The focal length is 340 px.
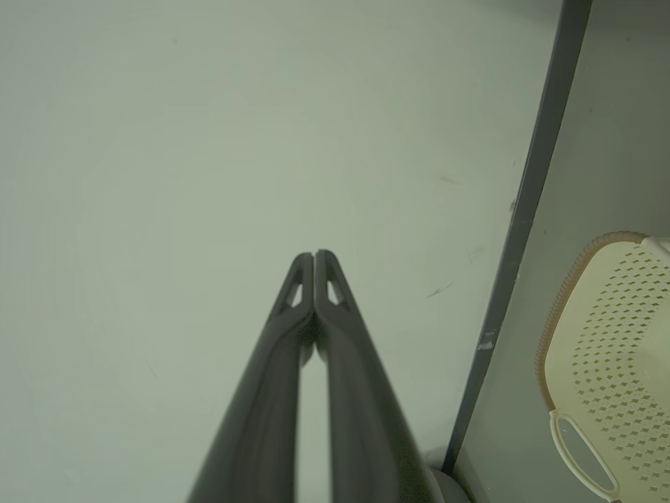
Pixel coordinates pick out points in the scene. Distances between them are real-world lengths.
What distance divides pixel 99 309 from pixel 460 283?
709mm

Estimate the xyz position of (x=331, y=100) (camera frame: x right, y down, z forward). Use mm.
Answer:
(-5, -219, 499)

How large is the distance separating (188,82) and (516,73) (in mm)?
479

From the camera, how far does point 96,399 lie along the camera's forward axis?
676 mm

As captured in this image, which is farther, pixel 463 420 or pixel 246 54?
pixel 463 420

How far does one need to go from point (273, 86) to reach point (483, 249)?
51.0 cm

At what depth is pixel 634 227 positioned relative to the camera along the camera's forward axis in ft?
1.63

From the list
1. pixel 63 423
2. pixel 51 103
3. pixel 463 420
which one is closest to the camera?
pixel 51 103

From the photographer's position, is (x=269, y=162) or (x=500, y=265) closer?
(x=269, y=162)

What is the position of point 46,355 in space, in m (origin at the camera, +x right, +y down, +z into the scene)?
(-0.535, 0.194, 0.582)

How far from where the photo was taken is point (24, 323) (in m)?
0.54

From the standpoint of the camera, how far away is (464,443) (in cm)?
110.2

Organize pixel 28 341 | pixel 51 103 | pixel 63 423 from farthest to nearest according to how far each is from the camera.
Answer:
pixel 63 423
pixel 28 341
pixel 51 103

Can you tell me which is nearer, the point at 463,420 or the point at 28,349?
the point at 28,349

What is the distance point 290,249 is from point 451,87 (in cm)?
35.9

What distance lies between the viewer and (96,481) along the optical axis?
0.82 meters

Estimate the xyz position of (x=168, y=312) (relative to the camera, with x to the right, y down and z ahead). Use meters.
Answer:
(-0.304, 0.112, 0.606)

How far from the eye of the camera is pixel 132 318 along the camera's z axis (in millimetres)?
594

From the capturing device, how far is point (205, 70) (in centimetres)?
44.0

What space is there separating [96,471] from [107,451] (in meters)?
0.09

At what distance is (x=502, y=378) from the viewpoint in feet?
2.82

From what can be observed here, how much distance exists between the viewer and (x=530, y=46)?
0.52m

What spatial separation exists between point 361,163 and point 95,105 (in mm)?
388
